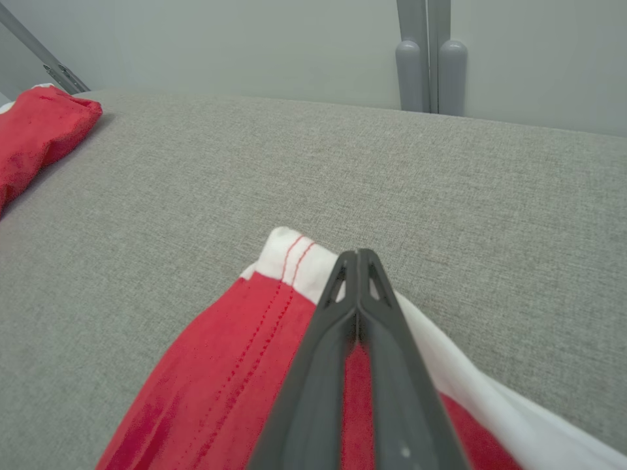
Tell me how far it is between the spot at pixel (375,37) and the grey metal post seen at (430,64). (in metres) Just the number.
0.097
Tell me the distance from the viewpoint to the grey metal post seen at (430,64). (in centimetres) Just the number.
48.8
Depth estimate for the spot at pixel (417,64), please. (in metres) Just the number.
0.491
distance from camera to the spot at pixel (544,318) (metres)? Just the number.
0.126
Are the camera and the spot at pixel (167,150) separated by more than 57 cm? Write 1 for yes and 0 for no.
0
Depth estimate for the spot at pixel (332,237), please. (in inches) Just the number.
7.1
